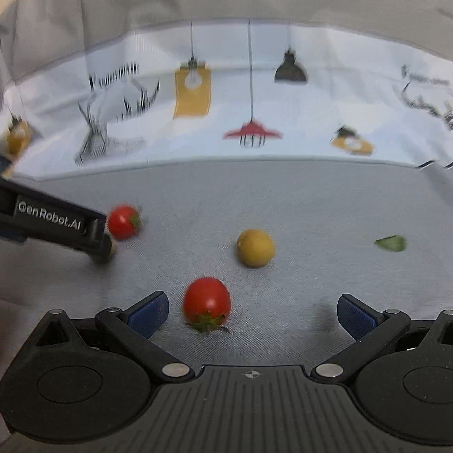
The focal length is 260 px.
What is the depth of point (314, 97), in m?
0.386
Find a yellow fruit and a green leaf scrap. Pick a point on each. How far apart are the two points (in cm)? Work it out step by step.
Yellow fruit: at (256, 247), depth ≈ 18.2 cm
Green leaf scrap: at (391, 243), depth ≈ 20.3 cm
Difference across the image ≈ 11.7 cm
Depth difference = 20.3 − 18.2 = 2.1 cm
Distance = √(difference across the image² + depth difference²) = √(11.7² + 2.1²) = 11.9 cm
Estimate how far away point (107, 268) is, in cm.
19.1
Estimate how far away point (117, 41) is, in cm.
31.7
